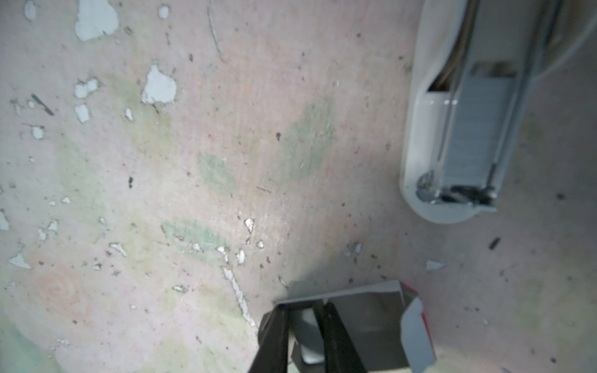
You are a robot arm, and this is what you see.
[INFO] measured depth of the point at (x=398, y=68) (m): 0.069
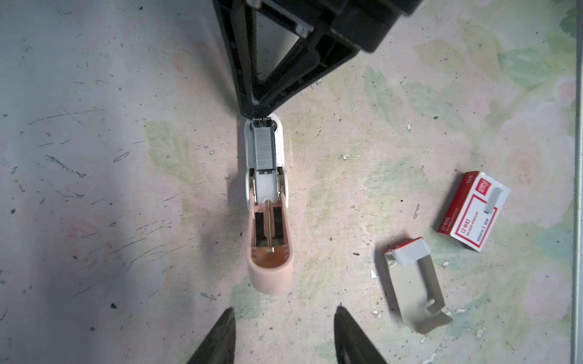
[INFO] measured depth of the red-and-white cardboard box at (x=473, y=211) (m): 0.157
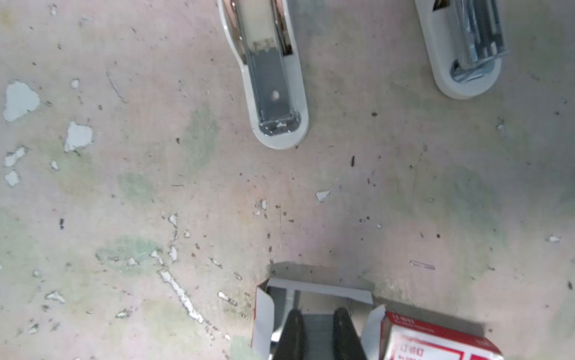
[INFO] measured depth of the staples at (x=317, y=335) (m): 0.083
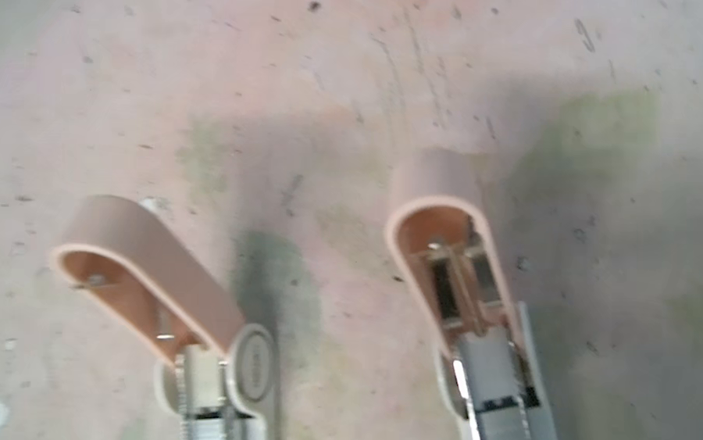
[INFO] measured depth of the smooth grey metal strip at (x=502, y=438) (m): 0.142
